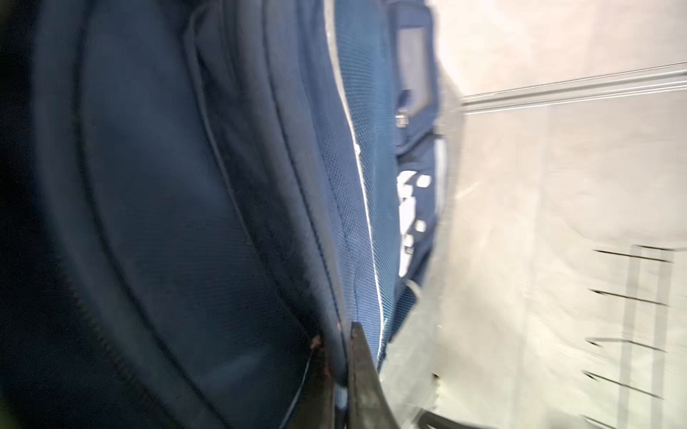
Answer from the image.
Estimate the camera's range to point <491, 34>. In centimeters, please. approx. 43.1 centimeters
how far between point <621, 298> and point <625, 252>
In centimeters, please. approx. 8.7 centimeters
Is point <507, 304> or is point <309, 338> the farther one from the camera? point <507, 304>
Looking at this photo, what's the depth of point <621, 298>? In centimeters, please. approx. 48.4 centimeters
